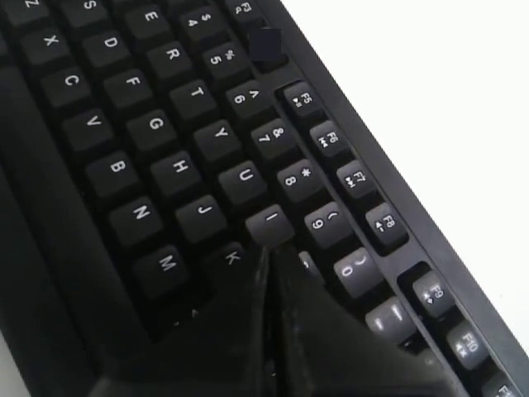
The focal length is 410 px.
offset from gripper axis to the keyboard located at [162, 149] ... 4 centimeters to the left, then 3 centimeters up.
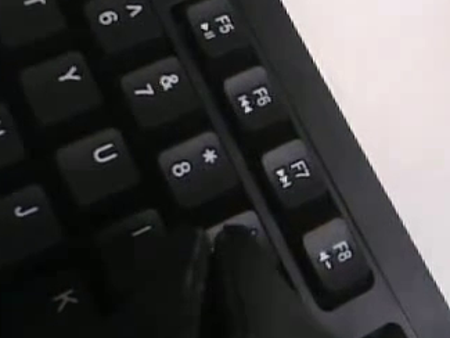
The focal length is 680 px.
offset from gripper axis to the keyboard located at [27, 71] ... 4 centimeters to the left, then 3 centimeters up.
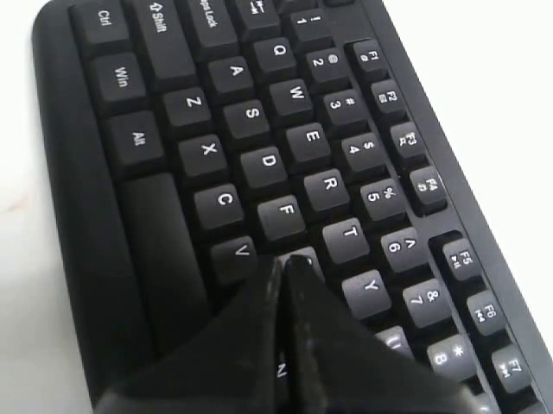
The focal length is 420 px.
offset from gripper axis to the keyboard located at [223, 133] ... 2 centimeters to the left, then 4 centimeters up.
